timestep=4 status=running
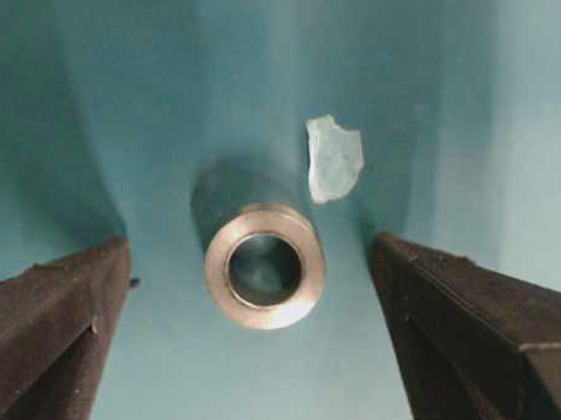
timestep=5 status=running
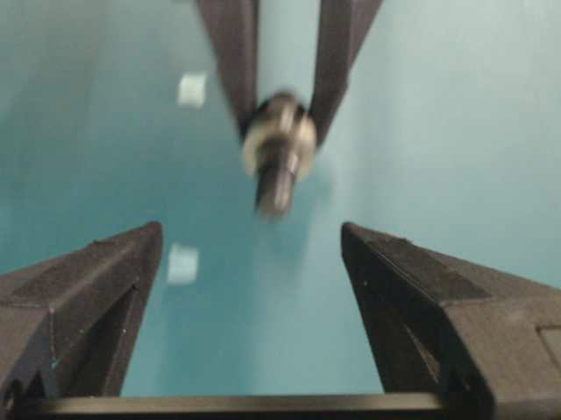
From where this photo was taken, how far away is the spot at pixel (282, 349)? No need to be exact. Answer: 250 millimeters or so.
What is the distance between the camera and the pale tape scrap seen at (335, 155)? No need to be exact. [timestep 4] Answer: Looks like 174 millimeters.
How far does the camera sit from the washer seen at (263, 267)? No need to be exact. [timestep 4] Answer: Looks like 178 millimeters.
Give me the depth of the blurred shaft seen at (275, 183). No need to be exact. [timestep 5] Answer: The camera is 150 millimeters from the blurred shaft seen at (275, 183).
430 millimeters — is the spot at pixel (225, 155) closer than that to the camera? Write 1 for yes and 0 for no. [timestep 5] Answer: 1
